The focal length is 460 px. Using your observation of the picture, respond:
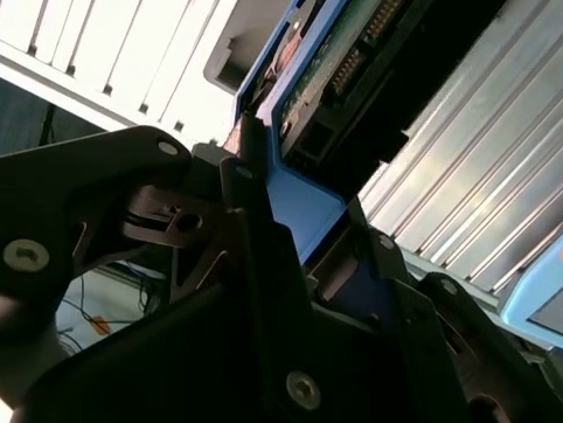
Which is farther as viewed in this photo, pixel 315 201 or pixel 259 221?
pixel 315 201

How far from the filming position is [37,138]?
134.2 cm

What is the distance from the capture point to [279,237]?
0.310 ft

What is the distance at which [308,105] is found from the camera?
0.132 meters

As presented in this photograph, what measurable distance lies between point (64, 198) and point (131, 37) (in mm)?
400

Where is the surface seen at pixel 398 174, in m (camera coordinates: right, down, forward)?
(0.128, -0.040, 0.510)

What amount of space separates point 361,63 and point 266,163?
36 millimetres

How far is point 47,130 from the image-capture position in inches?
46.71

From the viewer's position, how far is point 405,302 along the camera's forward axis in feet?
0.327

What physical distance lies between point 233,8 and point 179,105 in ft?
0.360

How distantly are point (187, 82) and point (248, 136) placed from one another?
34.0 cm

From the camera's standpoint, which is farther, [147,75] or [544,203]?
[544,203]

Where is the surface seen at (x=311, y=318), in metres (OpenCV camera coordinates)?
(0.005, 0.018, 0.081)

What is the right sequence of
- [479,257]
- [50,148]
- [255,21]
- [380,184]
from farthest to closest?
[479,257] → [380,184] → [255,21] → [50,148]

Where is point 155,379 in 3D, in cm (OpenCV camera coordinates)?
(-1.7, 2.3, 6.4)

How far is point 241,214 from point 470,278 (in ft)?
1.815

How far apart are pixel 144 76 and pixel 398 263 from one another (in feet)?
1.296

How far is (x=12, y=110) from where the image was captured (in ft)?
4.255

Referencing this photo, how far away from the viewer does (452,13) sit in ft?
0.368

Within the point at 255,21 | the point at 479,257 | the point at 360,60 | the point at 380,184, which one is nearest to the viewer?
the point at 360,60

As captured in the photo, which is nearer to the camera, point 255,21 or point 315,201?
point 315,201

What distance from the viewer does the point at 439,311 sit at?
0.120 meters

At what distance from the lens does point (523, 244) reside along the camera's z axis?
1.841 feet
